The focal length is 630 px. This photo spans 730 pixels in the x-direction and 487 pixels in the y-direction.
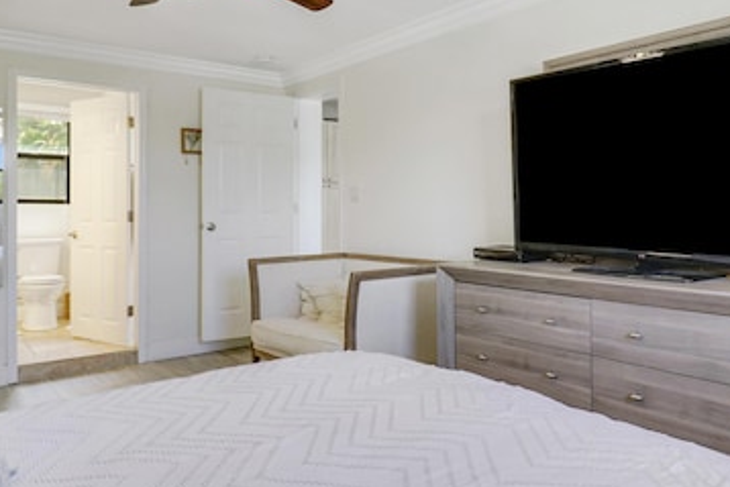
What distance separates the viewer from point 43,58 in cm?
464

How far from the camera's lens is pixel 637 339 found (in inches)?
86.2

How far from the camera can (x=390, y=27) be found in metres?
4.04

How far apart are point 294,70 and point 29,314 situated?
135 inches

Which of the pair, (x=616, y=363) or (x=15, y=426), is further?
(x=616, y=363)

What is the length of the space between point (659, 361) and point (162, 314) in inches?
155

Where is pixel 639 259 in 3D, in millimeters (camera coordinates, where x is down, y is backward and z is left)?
(67, -2486, -1138)

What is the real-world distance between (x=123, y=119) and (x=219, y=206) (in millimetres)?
1042

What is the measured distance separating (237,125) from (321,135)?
2.62 feet

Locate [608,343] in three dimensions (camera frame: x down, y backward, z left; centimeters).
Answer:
(38, -229, -92)

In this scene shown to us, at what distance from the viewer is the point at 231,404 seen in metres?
1.56

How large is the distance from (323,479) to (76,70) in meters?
4.48

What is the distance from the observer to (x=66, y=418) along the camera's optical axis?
153 centimetres

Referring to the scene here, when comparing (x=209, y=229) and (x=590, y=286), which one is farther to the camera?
(x=209, y=229)

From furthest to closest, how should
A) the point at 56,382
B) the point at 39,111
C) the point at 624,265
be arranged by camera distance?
1. the point at 39,111
2. the point at 56,382
3. the point at 624,265

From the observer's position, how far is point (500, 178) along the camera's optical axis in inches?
135

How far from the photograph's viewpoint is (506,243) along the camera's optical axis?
342cm

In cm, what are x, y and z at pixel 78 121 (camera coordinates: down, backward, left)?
(-110, -586, 252)

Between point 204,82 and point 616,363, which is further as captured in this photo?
point 204,82

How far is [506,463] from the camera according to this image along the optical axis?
1.15m

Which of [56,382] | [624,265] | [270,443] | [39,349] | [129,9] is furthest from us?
[39,349]

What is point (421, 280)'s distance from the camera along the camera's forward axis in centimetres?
346

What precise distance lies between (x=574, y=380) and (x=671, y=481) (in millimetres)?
1429
